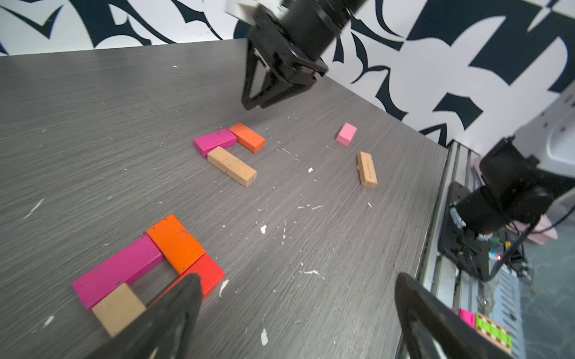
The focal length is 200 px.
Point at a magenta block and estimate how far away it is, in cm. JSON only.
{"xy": [134, 261], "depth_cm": 19.2}
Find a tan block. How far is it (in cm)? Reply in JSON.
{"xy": [220, 157], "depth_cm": 30.1}
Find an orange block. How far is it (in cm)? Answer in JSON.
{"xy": [182, 251], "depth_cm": 20.7}
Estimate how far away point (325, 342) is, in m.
0.20
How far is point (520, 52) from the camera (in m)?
0.44
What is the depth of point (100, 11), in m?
0.42
